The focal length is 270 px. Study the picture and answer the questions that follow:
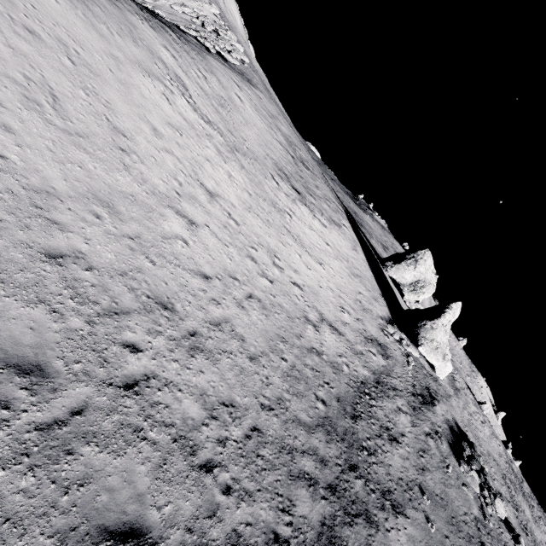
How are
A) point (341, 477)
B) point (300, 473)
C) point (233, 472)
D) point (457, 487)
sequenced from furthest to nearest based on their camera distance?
point (457, 487), point (341, 477), point (300, 473), point (233, 472)

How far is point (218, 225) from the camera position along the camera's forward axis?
47.2 ft

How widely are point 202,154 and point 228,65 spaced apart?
20.4 m

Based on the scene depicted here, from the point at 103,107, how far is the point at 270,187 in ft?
40.9

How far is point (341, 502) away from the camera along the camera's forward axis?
11008 mm

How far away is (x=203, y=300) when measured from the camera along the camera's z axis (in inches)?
444

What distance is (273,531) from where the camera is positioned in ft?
27.5

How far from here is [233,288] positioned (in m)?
13.0

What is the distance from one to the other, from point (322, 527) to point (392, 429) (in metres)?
8.92

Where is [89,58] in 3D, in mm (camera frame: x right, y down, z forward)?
(-7897, -9216, 11727)

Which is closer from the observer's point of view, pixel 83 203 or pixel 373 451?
pixel 83 203

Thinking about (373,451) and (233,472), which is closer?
(233,472)

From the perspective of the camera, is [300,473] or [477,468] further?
[477,468]

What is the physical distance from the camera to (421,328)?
2675 cm

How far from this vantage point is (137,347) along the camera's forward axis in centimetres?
818

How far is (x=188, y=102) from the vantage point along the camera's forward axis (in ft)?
56.1

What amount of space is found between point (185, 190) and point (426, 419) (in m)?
23.1

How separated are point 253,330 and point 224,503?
6.32m

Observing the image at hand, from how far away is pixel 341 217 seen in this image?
117ft

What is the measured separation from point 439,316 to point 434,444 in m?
11.8

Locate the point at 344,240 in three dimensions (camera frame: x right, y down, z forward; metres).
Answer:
(7.99, -3.68, 30.62)

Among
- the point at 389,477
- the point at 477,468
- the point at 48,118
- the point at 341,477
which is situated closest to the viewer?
the point at 48,118

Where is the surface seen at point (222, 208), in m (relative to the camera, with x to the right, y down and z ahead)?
(-2.86, -3.63, 15.38)
